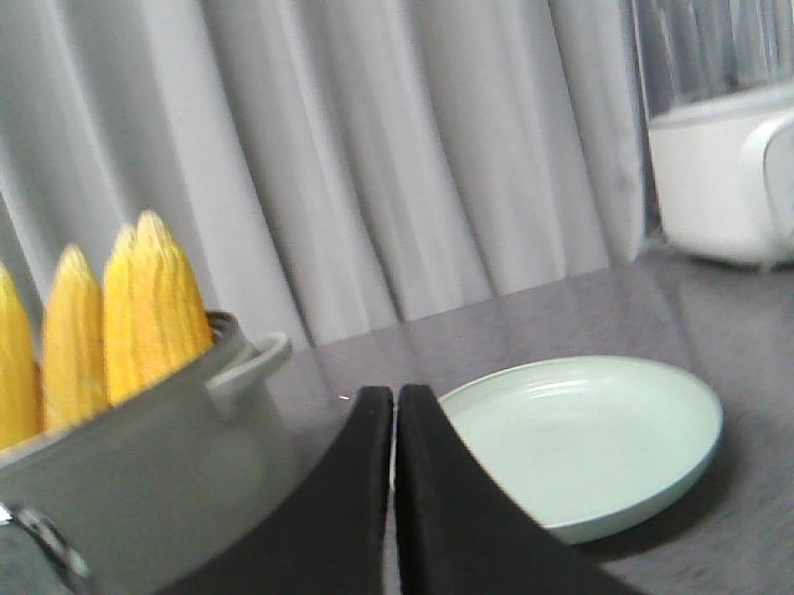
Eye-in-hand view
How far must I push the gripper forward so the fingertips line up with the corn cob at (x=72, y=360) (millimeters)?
~288 millimeters.
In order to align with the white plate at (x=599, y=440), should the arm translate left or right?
Right.
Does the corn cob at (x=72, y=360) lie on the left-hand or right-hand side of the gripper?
Left.
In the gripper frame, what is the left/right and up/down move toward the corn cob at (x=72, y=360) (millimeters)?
Left 226 millimeters, down 141 millimeters.
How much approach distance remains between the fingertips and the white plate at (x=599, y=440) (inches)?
~8.6 inches.
